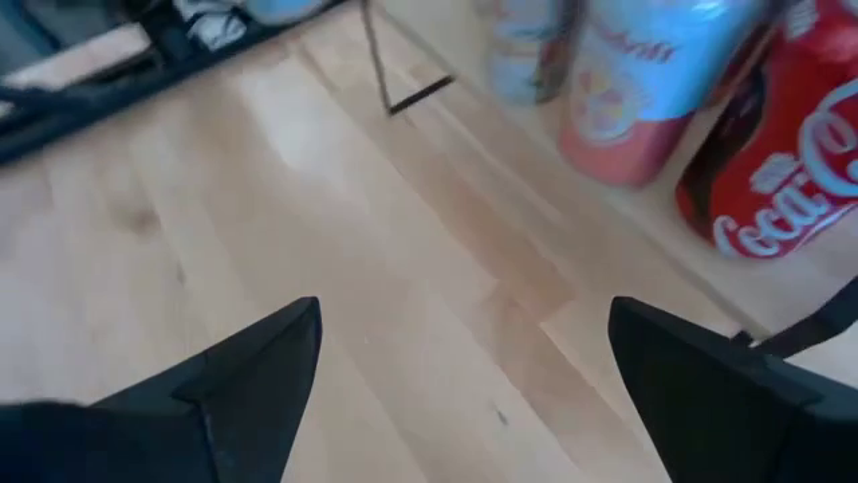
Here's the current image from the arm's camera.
Prompt: Is the red Coca-Cola can on the left or right of the gripper as seen in the photo? Reply in plain English.
Response: Going by the photo, right.

Prompt: up/down in my cam frame to face the red Coca-Cola can
Reply in plain English.
Response: The answer is up.

Prompt: Compute the depth of the red Coca-Cola can in camera coordinates. Give it in meters. Reply in plain English.
Response: It's 0.177 m away.

